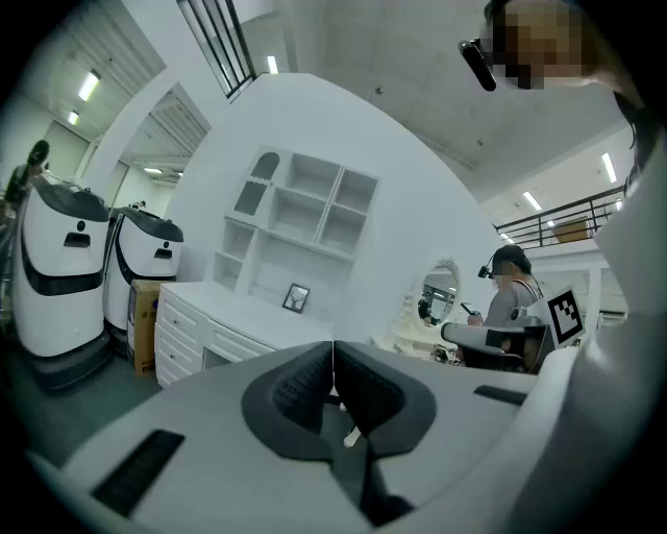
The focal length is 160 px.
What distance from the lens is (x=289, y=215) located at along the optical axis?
4.259 ft

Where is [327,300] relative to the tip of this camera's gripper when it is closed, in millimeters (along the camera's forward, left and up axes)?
(1163, 51, -241)

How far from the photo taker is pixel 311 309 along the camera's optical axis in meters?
1.25

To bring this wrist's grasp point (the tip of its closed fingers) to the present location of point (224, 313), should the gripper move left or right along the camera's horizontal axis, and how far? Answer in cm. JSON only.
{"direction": "left", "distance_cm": 57.0}

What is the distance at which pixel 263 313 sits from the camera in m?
0.94

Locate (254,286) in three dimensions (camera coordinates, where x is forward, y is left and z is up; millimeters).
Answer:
(1236, 654, -178)

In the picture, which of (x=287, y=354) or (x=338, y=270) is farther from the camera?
(x=338, y=270)

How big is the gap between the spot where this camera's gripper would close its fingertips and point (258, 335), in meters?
0.70

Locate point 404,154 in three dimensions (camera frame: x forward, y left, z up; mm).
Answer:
(1420, -777, 1195)

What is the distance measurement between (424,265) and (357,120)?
1.75 metres

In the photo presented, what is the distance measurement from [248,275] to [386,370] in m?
1.24

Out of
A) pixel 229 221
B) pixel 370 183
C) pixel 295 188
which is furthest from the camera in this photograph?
pixel 295 188

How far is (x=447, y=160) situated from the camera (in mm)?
2473

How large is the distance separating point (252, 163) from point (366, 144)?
1.13 m

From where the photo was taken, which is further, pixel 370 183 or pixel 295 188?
pixel 295 188

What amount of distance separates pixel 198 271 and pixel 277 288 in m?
0.82

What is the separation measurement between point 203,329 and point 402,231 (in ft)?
5.25

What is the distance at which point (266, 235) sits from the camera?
1.20 metres

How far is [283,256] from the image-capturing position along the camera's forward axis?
4.201 feet

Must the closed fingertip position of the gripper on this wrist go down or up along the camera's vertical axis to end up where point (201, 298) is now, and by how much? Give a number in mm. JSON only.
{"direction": "down", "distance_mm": 136}

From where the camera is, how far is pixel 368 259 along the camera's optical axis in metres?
1.32

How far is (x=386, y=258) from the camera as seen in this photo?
133.7cm

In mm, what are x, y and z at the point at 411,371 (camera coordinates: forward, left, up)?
(63, -37, -51)

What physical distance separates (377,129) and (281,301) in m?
2.05

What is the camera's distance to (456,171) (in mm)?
2441

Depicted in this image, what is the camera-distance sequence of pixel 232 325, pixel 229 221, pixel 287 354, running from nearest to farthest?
pixel 287 354 < pixel 232 325 < pixel 229 221
